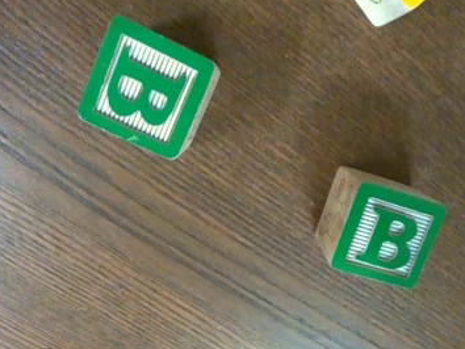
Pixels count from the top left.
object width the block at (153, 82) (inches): 1.2
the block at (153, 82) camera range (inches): 4.6
